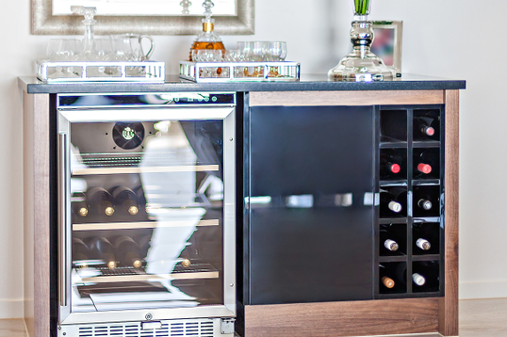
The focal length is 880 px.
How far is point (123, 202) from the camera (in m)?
3.057
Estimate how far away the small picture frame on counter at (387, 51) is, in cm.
357.4
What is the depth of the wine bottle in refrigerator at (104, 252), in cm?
304.3
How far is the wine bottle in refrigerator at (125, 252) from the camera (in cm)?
306.4
